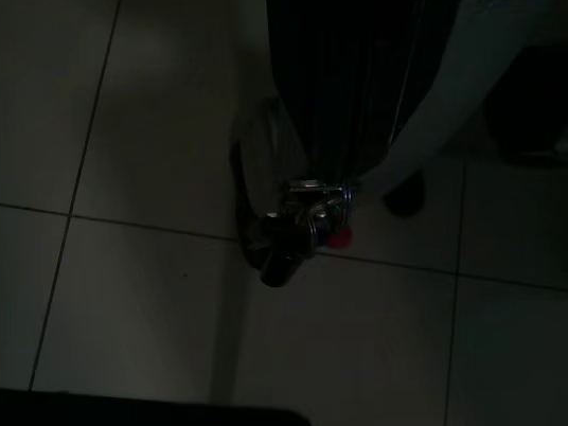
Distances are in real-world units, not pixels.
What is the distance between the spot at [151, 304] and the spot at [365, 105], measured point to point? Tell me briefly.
About 55.6 centimeters, straight-line.
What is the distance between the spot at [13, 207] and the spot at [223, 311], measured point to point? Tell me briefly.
About 31.0 centimeters, straight-line.
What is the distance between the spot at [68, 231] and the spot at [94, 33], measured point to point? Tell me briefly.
About 28.4 centimeters, straight-line.
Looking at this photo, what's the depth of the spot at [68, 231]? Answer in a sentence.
I'd estimate 57.8 centimeters.
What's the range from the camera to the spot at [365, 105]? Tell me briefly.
Estimated at 7.9 centimeters.
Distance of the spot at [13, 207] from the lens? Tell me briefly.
Roughly 57.5 centimeters.
